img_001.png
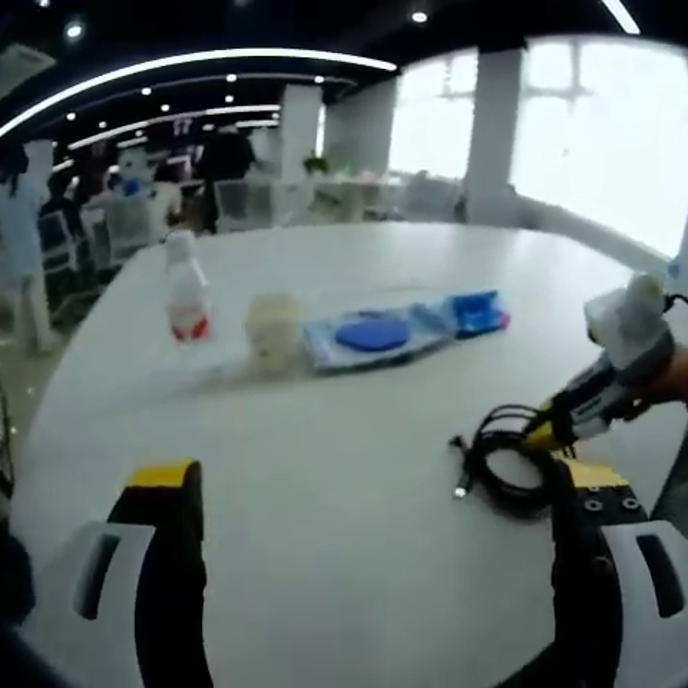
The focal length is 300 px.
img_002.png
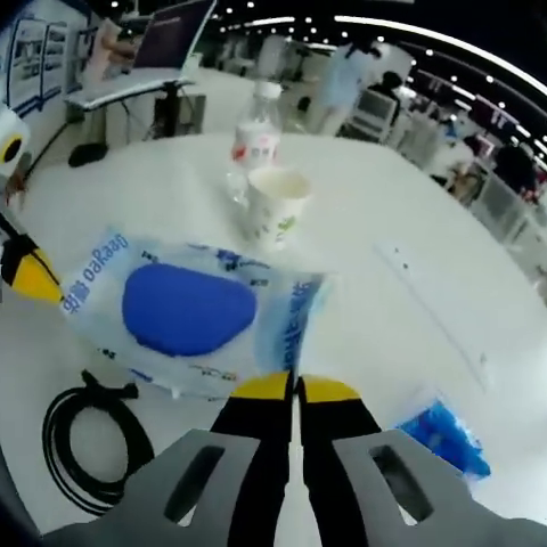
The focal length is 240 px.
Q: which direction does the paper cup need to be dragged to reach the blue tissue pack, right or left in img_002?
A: Left
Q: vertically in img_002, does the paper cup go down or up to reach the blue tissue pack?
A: Down
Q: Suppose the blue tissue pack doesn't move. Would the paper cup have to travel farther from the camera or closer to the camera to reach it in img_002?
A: Closer
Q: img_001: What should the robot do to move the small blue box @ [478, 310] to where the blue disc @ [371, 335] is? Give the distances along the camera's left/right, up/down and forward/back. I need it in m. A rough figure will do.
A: Left 0.18 m / down 0.04 m / back 0.08 m
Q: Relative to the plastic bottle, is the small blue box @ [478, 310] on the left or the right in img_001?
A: Right
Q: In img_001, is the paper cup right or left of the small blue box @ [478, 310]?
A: Left
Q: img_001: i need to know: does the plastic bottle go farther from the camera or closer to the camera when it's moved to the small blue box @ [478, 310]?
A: Farther
